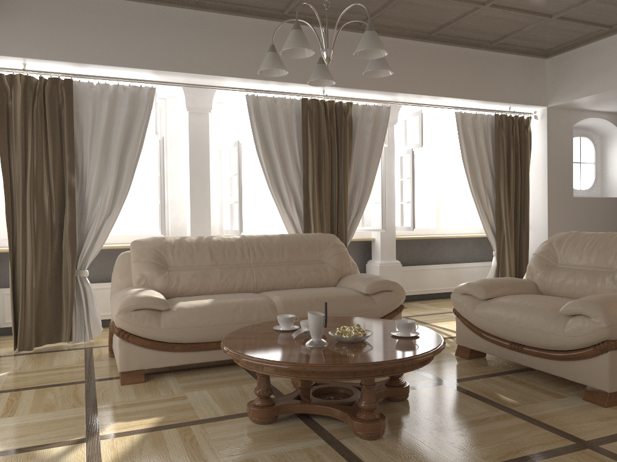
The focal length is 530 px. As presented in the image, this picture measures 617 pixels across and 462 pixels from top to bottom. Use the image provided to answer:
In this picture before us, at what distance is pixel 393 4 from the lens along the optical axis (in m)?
4.65

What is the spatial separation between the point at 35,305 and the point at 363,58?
3.29 metres

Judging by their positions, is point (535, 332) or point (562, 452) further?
point (535, 332)

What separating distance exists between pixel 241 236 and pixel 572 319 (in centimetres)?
252

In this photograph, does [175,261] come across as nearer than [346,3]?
Yes

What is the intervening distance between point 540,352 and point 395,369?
1273 millimetres

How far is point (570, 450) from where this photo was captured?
2292mm

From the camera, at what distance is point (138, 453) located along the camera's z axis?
233cm

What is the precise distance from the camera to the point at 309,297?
12.6 feet

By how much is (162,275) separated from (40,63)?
2028 mm

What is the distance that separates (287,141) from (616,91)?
3.47 metres

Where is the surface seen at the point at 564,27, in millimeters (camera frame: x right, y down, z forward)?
(2564, -2034, 5344)

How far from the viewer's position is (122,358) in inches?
131

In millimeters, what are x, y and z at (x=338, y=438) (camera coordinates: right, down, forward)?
(137, 956, 2460)

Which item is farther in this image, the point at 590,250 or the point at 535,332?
the point at 590,250

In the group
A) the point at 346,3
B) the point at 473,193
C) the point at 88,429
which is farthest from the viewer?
the point at 473,193

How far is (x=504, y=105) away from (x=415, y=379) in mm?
3993

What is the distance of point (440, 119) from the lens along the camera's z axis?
689cm

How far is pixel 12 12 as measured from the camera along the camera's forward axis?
410 centimetres

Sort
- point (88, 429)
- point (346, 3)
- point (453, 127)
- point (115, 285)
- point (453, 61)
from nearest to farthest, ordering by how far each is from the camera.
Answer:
point (88, 429)
point (115, 285)
point (346, 3)
point (453, 61)
point (453, 127)

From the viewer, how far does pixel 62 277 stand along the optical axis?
4395mm

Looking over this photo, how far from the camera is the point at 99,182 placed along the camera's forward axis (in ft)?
14.9

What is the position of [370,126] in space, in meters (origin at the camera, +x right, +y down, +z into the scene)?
(0.64, -1.08, 5.51)
